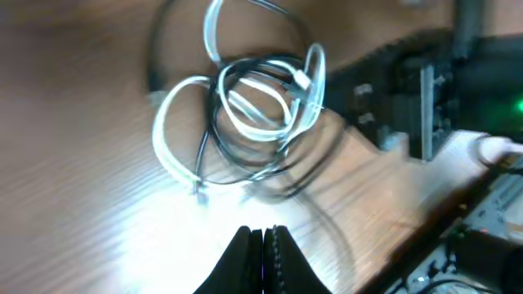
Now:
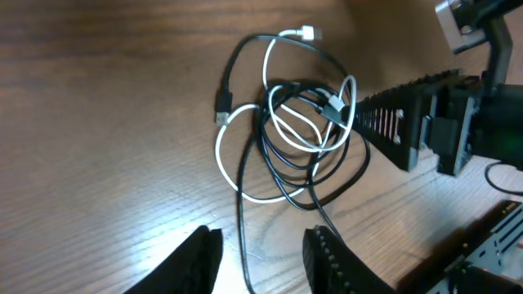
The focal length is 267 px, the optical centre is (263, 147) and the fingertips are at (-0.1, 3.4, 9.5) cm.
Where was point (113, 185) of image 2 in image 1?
[40, 190]
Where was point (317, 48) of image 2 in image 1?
[277, 5]
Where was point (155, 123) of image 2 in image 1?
[74, 113]
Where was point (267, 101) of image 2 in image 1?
[217, 84]
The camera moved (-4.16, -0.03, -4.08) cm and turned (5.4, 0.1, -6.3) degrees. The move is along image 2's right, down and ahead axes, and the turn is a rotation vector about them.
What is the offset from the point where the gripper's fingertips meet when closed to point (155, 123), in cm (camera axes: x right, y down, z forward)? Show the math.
Match in image 1: (74, 113)
Lens distortion: small
With the camera's turn undone = (74, 113) rotated by (-5.4, -0.1, 6.3) degrees = (79, 118)
Disparity in x = 79 - 155 = -76 px
Pixels from centre = 79 - 263 = -184 px
Depth = (focal length * move right - pixels from centre * move ahead) / disparity = (267 * (-4.16) - (-184) * (-4.08)) / (-76) = (-1110.72 - 750.72) / (-76) = -1861.44 / (-76) = 24.5 cm
Right of the camera = (x - centre x) * depth / focal length = (155 - 263) * 24.5 / 267 = -9.9 cm
Down from the camera = (y - centre y) * depth / focal length = (123 - 147) * 24.5 / 267 = -2.2 cm
From the fingertips = (right, down, depth) - fingertips = (-9.9, -2.2, 24.5) - (-0.1, 3.4, 9.5) = (-9.8, -5.6, 15.0) cm
Between the fingers? no
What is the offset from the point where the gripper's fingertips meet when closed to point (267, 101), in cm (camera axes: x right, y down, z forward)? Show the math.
Match in image 1: (217, 84)
Lens distortion: small
With the camera's turn undone = (217, 84) rotated by (-5.4, -0.1, 6.3) degrees = (223, 105)
Disparity in x = 223 - 267 = -44 px
Pixels from centre = 223 - 263 = -40 px
Depth = (focal length * move right - pixels from centre * move ahead) / disparity = (267 * (-4.16) - (-40) * (-4.08)) / (-44) = (-1110.72 - 163.2) / (-44) = -1273.92 / (-44) = 29.0 cm
Right of the camera = (x - centre x) * depth / focal length = (267 - 263) * 29.0 / 267 = 0.4 cm
Down from the camera = (y - centre y) * depth / focal length = (101 - 147) * 29.0 / 267 = -5.0 cm
From the fingertips = (right, down, depth) - fingertips = (0.4, -5.0, 29.0) - (-0.1, 3.4, 9.5) = (0.5, -8.4, 19.5) cm
Between the fingers? no
